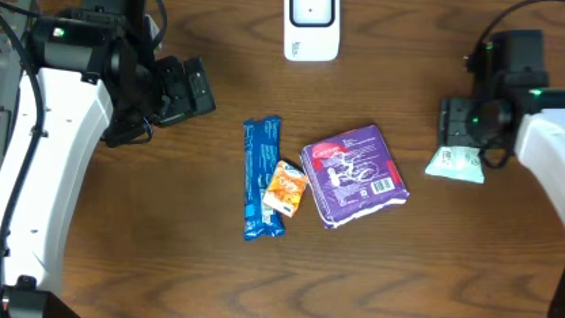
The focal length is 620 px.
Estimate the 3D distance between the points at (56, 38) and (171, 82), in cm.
18.5
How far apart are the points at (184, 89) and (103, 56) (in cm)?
18.0
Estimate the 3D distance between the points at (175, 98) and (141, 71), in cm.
5.9
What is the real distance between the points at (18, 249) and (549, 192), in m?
0.465
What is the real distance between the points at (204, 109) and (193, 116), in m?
0.014
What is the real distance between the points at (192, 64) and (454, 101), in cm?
34.8
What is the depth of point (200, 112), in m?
0.694
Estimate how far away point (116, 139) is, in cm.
72.5
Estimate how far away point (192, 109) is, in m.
0.683
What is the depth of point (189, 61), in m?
0.710
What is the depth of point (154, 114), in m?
0.679
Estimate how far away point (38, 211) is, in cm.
44.9
